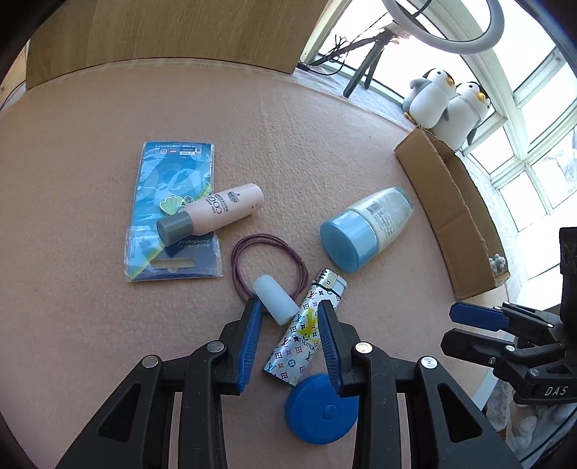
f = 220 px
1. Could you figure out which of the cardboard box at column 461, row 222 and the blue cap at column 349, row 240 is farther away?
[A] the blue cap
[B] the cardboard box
B
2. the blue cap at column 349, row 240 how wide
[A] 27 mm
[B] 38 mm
B
